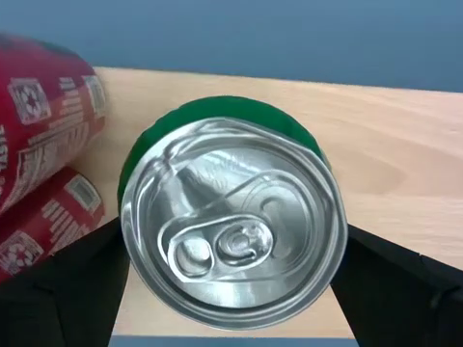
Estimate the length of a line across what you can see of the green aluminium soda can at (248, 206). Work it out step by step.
Actual size ≈ 5.5 cm
Edge pixels: (128, 249), (333, 177)
Size in the image = √((333 - 128)² + (249 - 177)²) = 217 px
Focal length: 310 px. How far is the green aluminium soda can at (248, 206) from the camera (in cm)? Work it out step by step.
Depth = focal length × actual size / size in the image = 310 × 5.5 / 217 = 7.9 cm
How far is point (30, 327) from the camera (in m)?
0.052
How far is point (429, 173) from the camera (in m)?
0.207
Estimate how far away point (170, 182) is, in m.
0.078
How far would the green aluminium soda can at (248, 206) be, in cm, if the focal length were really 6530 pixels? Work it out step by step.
Depth = focal length × actual size / size in the image = 6530 × 5.5 / 217 = 165.5 cm
